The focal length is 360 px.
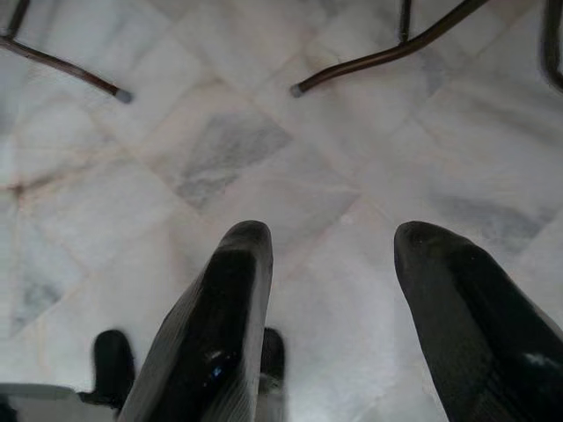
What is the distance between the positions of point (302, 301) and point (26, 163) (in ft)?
2.286

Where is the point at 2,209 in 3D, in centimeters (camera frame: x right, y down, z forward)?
(-61.1, 0.6, 77.4)

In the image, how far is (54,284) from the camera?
71.0 centimetres

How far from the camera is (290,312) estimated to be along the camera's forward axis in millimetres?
652

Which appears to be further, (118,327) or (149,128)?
(149,128)

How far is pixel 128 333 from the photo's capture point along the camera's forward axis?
2.191 feet

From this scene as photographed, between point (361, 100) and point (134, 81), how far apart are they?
1.760 ft

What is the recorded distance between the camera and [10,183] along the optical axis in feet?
2.604

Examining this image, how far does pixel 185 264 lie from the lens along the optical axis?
697 mm

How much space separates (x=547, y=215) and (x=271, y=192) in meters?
0.536

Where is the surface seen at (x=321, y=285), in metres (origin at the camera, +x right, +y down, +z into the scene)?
(0.076, 0.146, 0.660)

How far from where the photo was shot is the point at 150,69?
0.849 metres

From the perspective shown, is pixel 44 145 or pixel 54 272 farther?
pixel 44 145

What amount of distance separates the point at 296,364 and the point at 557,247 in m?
0.523

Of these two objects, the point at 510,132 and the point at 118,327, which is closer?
the point at 118,327

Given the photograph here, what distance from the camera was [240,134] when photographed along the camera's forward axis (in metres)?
0.768

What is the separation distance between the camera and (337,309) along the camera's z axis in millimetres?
645

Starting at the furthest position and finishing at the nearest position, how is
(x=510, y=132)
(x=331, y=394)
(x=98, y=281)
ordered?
(x=510, y=132)
(x=98, y=281)
(x=331, y=394)

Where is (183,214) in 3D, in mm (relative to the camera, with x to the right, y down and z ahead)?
(-199, 15, 727)

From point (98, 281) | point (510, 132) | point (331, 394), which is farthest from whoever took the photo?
point (510, 132)

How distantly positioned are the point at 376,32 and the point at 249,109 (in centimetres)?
36.6

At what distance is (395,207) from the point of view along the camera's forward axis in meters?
0.689

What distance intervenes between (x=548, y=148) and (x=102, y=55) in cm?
106.1
